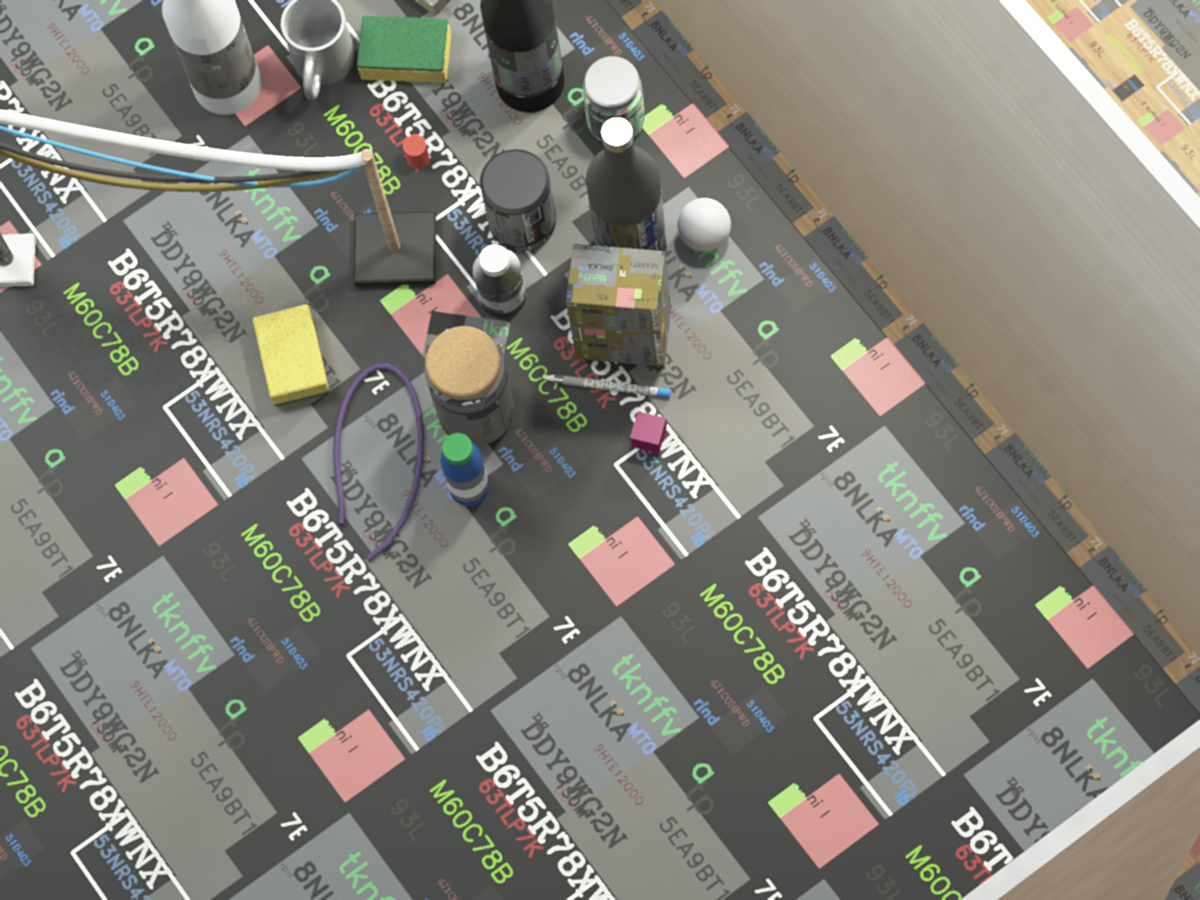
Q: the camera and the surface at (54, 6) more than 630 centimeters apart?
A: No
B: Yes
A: A: No
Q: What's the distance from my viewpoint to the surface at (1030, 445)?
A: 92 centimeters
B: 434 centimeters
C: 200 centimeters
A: B: 434 centimeters
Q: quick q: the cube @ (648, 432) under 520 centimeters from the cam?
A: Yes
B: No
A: A: Yes
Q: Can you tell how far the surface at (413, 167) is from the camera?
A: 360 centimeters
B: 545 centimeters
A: A: 360 centimeters
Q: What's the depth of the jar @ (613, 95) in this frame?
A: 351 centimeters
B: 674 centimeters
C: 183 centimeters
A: A: 351 centimeters
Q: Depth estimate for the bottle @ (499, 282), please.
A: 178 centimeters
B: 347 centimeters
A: B: 347 centimeters
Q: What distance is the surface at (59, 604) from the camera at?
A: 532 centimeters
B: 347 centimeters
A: B: 347 centimeters
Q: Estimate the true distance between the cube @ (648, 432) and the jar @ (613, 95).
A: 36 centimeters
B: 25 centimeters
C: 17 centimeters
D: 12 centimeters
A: A: 36 centimeters
